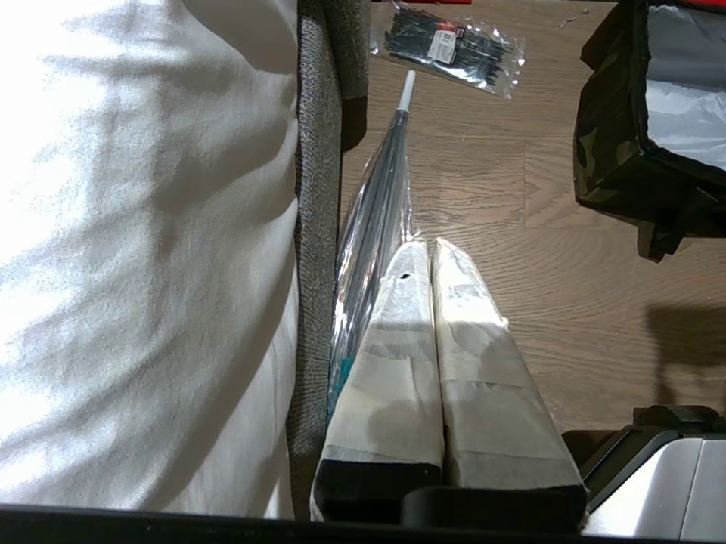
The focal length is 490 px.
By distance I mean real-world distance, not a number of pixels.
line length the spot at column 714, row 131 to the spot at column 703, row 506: 55.0 cm
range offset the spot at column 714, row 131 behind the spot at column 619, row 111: 11.0 cm
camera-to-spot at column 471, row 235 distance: 70.0 cm
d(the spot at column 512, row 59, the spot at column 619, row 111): 21.3 cm
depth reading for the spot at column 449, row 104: 73.1 cm
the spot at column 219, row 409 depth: 21.4 cm
